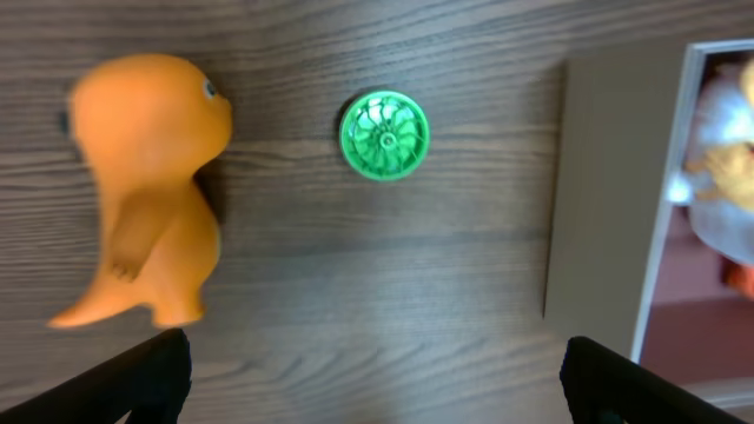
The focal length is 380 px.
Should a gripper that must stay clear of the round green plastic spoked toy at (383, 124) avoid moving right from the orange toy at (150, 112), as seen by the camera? yes
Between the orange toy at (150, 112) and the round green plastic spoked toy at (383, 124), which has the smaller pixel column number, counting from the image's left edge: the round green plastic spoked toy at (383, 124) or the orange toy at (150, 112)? the orange toy
